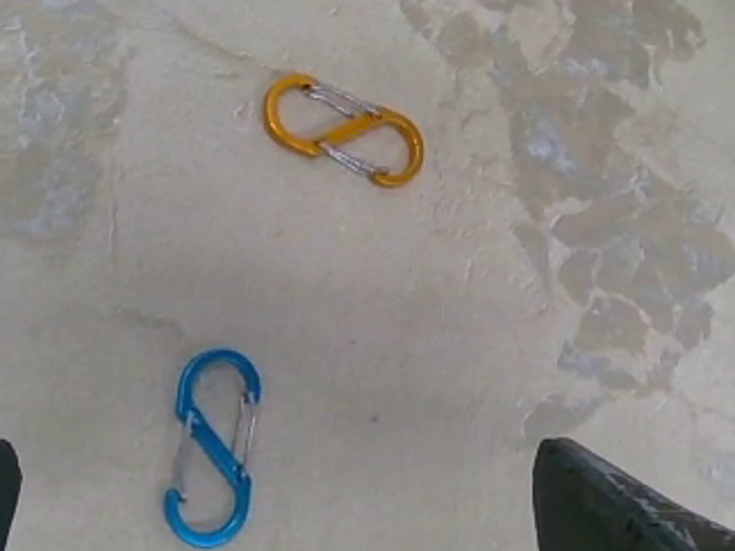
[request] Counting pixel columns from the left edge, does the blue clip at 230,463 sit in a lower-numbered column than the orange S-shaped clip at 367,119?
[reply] yes
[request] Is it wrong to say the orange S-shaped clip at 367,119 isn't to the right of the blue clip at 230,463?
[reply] yes
